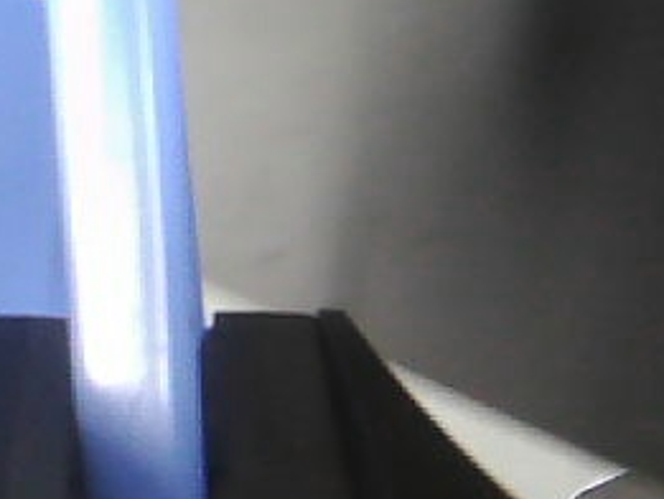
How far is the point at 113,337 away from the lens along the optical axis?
3.82 inches

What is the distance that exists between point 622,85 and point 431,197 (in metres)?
0.059

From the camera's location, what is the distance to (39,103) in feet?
0.512

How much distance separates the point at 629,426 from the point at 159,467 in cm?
25.2

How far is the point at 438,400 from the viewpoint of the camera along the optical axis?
1.179 ft

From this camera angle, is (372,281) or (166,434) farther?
(372,281)

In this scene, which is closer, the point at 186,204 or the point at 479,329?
the point at 186,204

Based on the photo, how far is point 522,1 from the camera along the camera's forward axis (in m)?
0.328

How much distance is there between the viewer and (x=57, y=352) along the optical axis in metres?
0.101

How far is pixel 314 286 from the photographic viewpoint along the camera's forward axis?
371mm

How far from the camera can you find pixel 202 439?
0.316 feet

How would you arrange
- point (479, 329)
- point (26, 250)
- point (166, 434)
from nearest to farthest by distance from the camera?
1. point (166, 434)
2. point (26, 250)
3. point (479, 329)

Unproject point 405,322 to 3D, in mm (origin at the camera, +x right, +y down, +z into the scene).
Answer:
(20, 19, 359)

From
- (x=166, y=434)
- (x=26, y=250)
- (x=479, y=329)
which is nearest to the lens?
(x=166, y=434)

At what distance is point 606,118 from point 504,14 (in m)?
0.037

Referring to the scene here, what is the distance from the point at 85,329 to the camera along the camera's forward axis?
0.320 feet

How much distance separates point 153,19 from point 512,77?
0.242m

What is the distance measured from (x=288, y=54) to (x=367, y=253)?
6.1cm

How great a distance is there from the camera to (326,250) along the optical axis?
14.48 inches

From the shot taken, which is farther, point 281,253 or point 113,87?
point 281,253

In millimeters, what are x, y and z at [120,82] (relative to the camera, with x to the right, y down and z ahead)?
(-16, -13, 98)

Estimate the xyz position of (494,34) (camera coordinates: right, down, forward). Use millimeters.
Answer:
(42, -56, 332)
